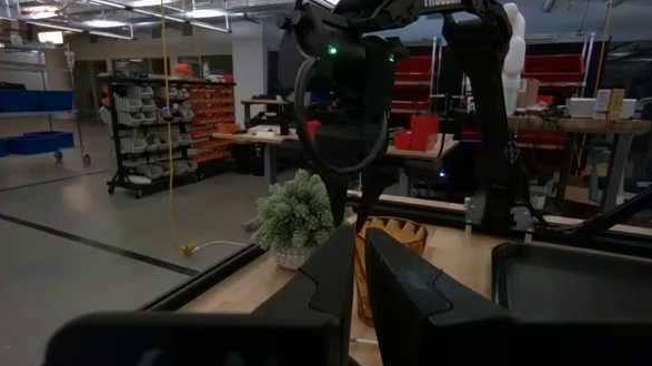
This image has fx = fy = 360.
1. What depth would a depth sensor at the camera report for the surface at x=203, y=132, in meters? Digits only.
4.95
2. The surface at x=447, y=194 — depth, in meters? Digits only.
2.74
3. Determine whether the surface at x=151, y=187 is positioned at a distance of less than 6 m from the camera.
yes
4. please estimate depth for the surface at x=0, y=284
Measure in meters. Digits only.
2.25
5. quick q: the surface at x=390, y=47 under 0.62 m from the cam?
yes
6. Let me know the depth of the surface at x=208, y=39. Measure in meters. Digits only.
5.55
